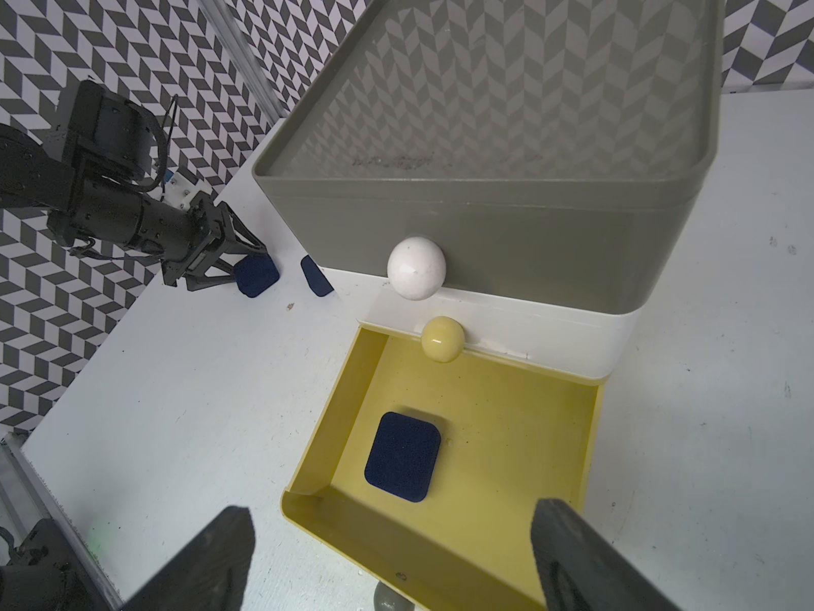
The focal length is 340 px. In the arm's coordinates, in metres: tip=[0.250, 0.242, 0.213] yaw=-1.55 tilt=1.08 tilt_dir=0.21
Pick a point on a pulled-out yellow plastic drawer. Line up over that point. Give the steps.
Pulled-out yellow plastic drawer: pixel (448, 548)
Where the gripper would land: (460, 546)
Gap right in the image: about -0.008 m
Gap up in the image: about -0.002 m
Image right, in the arm's axes = (cos(yaw), sin(yaw)) = (cos(-1.55), sin(-1.55)) = (0.021, -1.000)
Image up, in the arm's axes = (-sin(yaw), cos(yaw)) = (1.000, 0.021)
Move = gap right * image right + gap up * image up = -0.008 * (0.021, -1.000) + (-0.002) * (1.000, 0.021) = (-0.002, 0.008) m
Target = tip + move = (0.250, 0.242) + (-0.002, 0.008) = (0.248, 0.250) m
Length of the move = sqrt((-0.002)^2 + 0.008^2) = 0.008 m
Already lined up (within 0.02 m)? 0.008 < 0.02, so yes
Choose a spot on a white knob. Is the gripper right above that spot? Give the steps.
White knob: pixel (418, 266)
Where the gripper would land: (460, 546)
Gap right in the image: about 0.017 m, after correcting for the viewing angle (in raw pixels, the point is left of the landing spot)
Gap up in the image: about 0.096 m
Image right, in the arm's axes = (cos(yaw), sin(yaw)) = (cos(-1.55), sin(-1.55)) = (0.021, -1.000)
Image up, in the arm's axes = (-sin(yaw), cos(yaw)) = (1.000, 0.021)
Move = gap right * image right + gap up * image up = 0.017 * (0.021, -1.000) + 0.096 * (1.000, 0.021) = (0.096, -0.015) m
Target = tip + move = (0.250, 0.242) + (0.096, -0.015) = (0.346, 0.227) m
Length of the move = sqrt(0.096^2 + (-0.015)^2) = 0.097 m
Lined up (within 0.02 m)? 0.097 >= 0.02, so no
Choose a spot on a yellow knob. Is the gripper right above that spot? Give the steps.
Yellow knob: pixel (442, 340)
Where the gripper would land: (460, 546)
Gap right in the image: about 0.016 m, after correcting for the viewing angle (in raw pixels, the point is left of the landing spot)
Gap up in the image: about 0.098 m
Image right, in the arm's axes = (cos(yaw), sin(yaw)) = (cos(-1.55), sin(-1.55)) = (0.021, -1.000)
Image up, in the arm's axes = (-sin(yaw), cos(yaw)) = (1.000, 0.021)
Move = gap right * image right + gap up * image up = 0.016 * (0.021, -1.000) + 0.098 * (1.000, 0.021) = (0.098, -0.014) m
Target = tip + move = (0.250, 0.242) + (0.098, -0.014) = (0.348, 0.228) m
Length of the move = sqrt(0.098^2 + (-0.014)^2) = 0.099 m
Lined up (within 0.02 m)? 0.099 >= 0.02, so no
